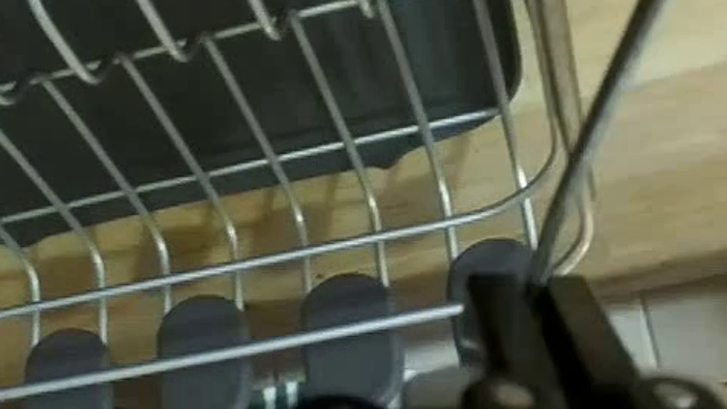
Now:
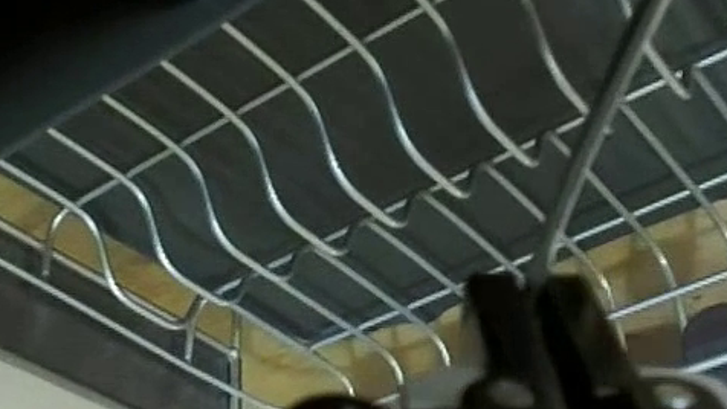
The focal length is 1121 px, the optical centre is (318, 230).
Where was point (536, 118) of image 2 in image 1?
[197, 12]
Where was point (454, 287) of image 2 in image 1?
[61, 207]
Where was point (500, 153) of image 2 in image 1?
[148, 46]
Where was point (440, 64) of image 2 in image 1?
out of view
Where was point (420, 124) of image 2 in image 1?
out of view
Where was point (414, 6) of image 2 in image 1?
out of view
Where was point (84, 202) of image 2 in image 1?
out of view
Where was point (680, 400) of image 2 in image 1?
on the gripper
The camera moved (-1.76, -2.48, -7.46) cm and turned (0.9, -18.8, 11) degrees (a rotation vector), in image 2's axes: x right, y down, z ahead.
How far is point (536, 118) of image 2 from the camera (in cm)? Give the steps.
In image 1: (197, 12)
Lens distortion: small
With the camera's turn undone = (197, 12) rotated by (-0.9, 18.8, -11) degrees = (528, 19)
Disparity in y = 19 − 118 = -99 px
Pixels from centre = 19 − 230 = -211 px
Depth = (focal length × move down − pixels from centre × move ahead) / disparity = (1121 × (-2.48) − (-211) × (-7.46)) / (-99) = (-2780.08 − 1574.06) / (-99) = -4354.14 / (-99) = 44.0 cm
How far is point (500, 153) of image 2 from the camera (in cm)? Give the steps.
In image 1: (148, 46)
Lens distortion: small
With the camera's turn undone = (148, 46) rotated by (-0.9, 18.8, -11) degrees = (486, 64)
Disparity in y = 64 − 153 = -89 px
Pixels from centre = 64 − 230 = -166 px
Depth = (focal length × move down − pixels from centre × move ahead) / disparity = (1121 × (-2.48) − (-166) × (-7.46)) / (-89) = (-2780.08 − 1238.36) / (-89) = -4018.44 / (-89) = 45.2 cm
